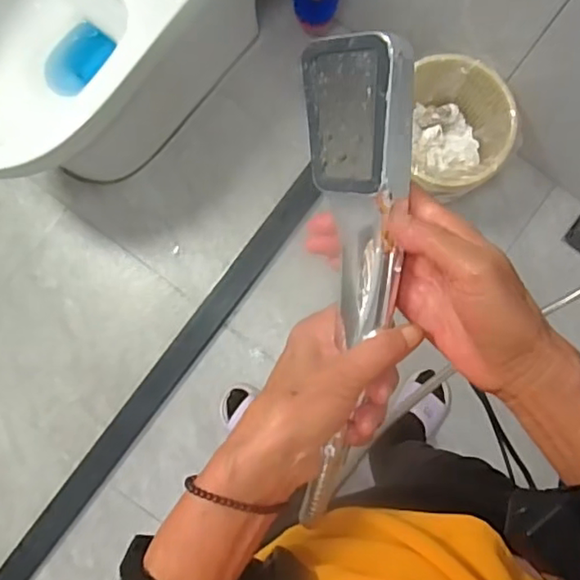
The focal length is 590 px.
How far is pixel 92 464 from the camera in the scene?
126.9 cm

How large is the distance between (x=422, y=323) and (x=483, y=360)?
0.143 ft

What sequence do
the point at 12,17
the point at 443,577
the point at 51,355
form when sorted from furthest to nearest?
1. the point at 51,355
2. the point at 12,17
3. the point at 443,577

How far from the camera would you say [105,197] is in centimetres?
133.5

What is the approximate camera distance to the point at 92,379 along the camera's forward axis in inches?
51.60

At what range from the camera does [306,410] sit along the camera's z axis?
11.93 inches

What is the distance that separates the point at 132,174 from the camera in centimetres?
132.0

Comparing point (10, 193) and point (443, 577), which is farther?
point (10, 193)

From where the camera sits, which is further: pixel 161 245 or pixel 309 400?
pixel 161 245

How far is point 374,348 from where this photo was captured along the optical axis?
0.32m

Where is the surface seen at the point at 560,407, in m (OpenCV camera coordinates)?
(0.138, 0.060, 0.287)

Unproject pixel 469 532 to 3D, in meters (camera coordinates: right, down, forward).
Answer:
(0.108, 0.145, 0.344)

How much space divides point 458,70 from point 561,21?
19.5cm

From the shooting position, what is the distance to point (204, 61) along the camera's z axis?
130.5 centimetres

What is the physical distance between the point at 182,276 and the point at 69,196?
0.30 meters

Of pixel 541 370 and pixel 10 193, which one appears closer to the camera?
pixel 541 370

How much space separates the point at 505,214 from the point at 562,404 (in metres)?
1.09

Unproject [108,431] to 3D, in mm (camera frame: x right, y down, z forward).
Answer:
(-368, 291, 1257)

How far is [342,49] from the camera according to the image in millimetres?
288

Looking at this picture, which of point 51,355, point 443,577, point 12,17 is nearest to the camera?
point 443,577

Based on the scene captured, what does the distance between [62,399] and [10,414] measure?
103 mm

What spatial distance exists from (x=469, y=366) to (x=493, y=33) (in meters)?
1.00

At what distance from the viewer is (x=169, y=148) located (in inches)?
52.54
